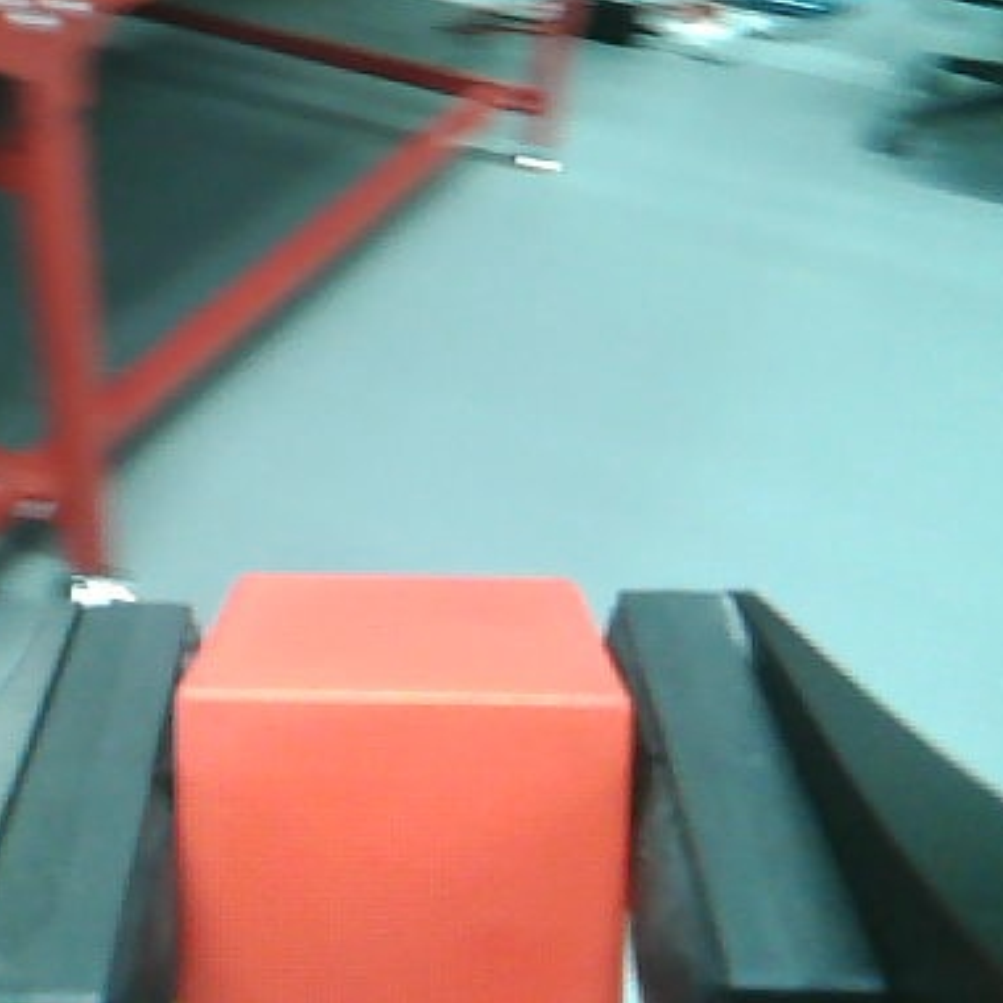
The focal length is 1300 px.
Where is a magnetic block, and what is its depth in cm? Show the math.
Pixel: (402, 748)
Edge pixels: (178, 790), (629, 790)
Span in the image = 629 - 178 = 451 px
Real span ~ 3.4 cm
Depth = focal length * real span / span in the image = 1300 * 3.4 / 451 = 9.8 cm
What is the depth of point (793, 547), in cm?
161.1
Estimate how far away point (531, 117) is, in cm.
248.9
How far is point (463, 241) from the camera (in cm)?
226.3
